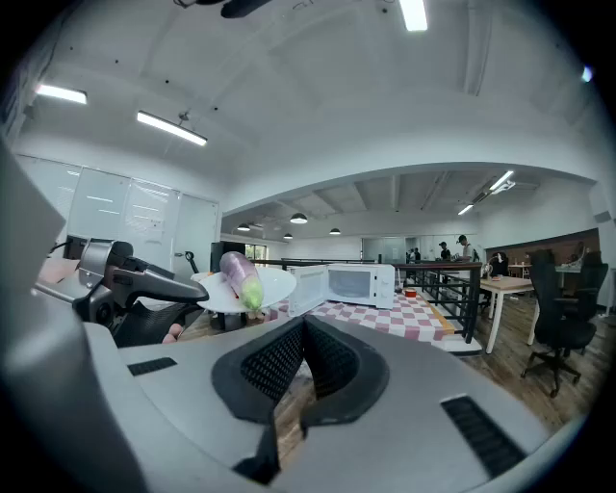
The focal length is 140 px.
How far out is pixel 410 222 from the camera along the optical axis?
198.46 inches

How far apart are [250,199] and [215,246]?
4.351ft

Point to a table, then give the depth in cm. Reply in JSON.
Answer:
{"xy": [416, 311], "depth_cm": 64.1}

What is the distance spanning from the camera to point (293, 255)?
21.157 feet

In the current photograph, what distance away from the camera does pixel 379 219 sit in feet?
18.146

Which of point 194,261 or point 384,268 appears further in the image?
point 194,261

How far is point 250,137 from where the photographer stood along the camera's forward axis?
2.664 meters

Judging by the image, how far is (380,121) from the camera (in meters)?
1.645

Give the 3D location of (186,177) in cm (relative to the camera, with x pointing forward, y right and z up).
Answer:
(251.9, -271.4, 142.7)

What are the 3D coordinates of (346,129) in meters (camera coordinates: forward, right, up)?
(1.920, 0.602, 1.771)

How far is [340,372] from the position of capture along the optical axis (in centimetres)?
6.4

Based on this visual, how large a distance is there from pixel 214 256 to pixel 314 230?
4657 mm

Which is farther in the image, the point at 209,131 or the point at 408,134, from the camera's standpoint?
the point at 209,131

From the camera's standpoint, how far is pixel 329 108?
207.3 centimetres

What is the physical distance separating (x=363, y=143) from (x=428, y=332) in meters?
2.240

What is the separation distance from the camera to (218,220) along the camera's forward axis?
3.176 meters

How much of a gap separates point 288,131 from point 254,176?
46.13 inches

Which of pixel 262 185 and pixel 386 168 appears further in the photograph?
pixel 262 185
